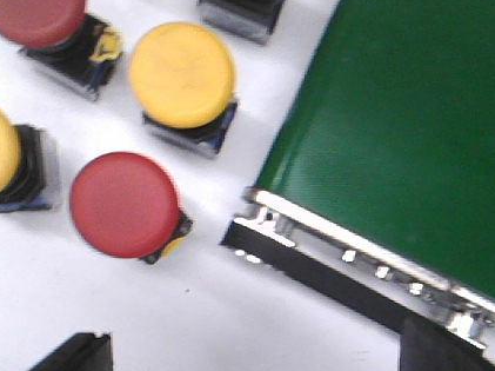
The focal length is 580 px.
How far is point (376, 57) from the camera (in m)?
0.22
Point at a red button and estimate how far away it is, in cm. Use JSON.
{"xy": [125, 198], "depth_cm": 20.1}
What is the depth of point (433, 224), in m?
0.21
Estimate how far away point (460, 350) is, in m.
0.10
